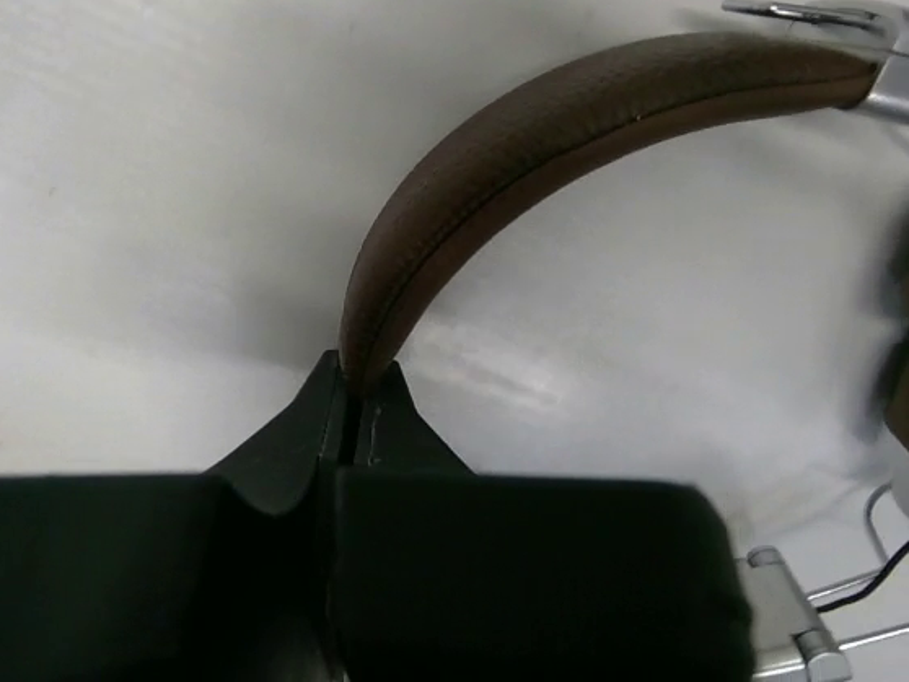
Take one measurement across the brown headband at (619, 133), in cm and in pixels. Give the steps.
Actual size ~ 8.5 cm
Opposite edges: (345, 294), (780, 40)
Size in pixels = sqrt((780 - 345)**2 + (294 - 40)**2) = 504 px
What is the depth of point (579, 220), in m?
0.14
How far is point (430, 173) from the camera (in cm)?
11.2
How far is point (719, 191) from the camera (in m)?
0.14
